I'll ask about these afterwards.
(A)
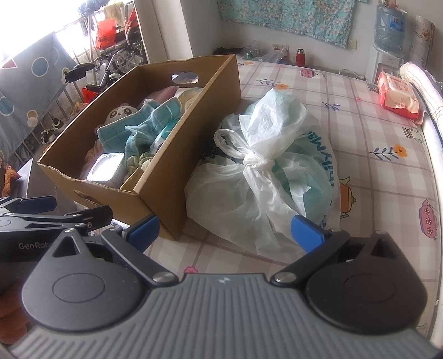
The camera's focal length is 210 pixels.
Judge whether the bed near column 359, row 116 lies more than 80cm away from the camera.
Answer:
no
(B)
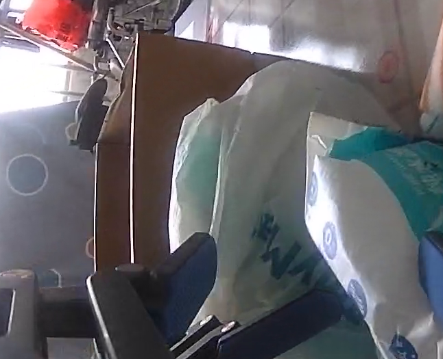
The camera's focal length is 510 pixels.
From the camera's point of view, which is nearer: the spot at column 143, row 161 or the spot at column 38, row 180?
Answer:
the spot at column 143, row 161
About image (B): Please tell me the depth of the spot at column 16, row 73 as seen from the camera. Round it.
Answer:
274cm
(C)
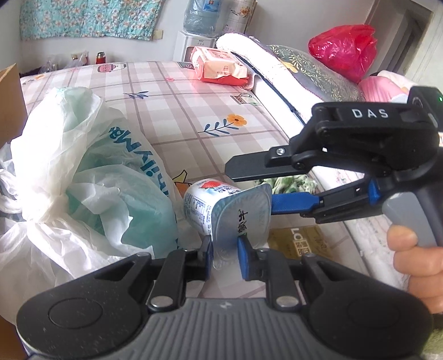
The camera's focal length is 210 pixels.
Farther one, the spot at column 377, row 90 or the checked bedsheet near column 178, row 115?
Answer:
the spot at column 377, row 90
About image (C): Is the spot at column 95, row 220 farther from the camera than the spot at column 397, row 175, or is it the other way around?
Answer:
the spot at column 95, row 220
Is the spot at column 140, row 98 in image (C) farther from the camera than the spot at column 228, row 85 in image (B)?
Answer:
no
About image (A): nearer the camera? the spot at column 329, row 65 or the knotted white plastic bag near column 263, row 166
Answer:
the knotted white plastic bag near column 263, row 166
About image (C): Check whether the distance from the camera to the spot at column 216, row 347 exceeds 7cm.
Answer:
no
